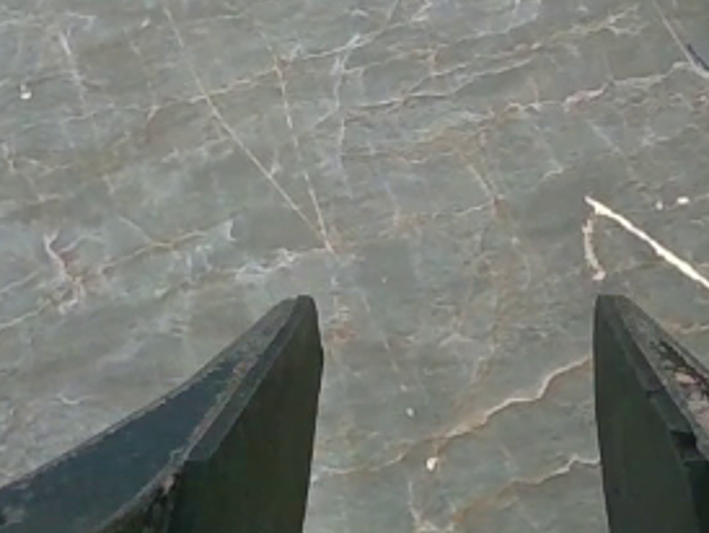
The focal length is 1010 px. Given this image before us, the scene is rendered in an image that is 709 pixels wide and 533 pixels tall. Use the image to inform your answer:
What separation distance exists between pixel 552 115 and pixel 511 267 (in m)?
0.050

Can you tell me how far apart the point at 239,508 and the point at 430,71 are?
219mm

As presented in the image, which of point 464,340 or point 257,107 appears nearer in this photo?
point 464,340

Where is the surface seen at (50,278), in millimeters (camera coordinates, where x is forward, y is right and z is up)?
(281, -80, -3)

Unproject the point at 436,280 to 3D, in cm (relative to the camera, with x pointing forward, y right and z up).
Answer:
(27.5, 2.3, -0.4)

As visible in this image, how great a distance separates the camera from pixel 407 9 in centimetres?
30.7

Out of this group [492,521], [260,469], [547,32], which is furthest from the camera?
[547,32]

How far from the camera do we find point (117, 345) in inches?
10.76

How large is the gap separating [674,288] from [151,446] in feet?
0.675

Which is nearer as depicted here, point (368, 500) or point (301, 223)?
point (368, 500)

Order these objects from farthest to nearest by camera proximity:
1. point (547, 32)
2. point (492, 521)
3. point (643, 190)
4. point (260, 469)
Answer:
point (547, 32) > point (643, 190) > point (492, 521) > point (260, 469)

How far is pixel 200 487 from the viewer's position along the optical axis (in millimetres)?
85

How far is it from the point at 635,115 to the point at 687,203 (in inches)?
1.23

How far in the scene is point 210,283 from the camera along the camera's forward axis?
27.8 cm

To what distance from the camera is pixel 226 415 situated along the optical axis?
10.1 centimetres

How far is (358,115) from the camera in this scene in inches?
11.59

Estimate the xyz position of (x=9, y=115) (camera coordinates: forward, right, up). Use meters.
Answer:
(0.299, -0.098, 0.044)

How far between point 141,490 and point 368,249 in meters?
0.198

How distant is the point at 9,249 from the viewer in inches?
11.21

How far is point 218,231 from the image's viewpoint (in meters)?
0.284

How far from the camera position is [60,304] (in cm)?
27.8
